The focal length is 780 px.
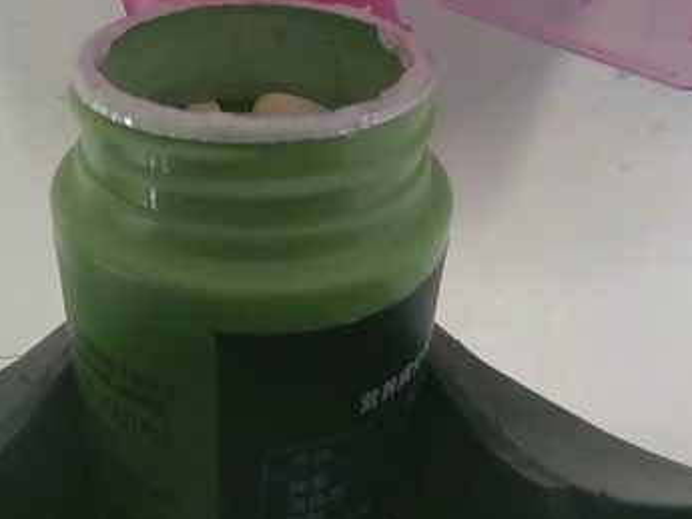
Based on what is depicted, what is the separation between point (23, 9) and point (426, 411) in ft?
0.306

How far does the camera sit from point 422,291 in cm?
9.4

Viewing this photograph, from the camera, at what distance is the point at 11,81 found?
13.9cm

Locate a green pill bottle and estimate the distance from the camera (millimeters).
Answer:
[245, 329], 83 millimeters

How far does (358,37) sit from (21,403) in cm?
6.1

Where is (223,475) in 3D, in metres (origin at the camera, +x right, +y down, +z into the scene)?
(-0.015, 0.026, 0.095)

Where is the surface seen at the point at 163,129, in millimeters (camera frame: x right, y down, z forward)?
(-17, -12, 73)

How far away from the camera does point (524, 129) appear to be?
16.4 cm

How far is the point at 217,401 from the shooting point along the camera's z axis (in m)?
0.088

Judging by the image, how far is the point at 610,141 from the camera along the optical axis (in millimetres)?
170

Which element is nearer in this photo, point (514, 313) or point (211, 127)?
point (211, 127)

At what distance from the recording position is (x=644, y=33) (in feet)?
0.292

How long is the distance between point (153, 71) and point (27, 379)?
4.3cm

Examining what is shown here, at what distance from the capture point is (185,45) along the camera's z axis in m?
0.102

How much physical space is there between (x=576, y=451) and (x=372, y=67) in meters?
0.051

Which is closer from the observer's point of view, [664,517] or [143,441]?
[664,517]

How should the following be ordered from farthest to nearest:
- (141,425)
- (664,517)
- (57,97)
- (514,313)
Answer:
(514,313), (57,97), (141,425), (664,517)

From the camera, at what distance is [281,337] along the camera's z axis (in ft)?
0.276
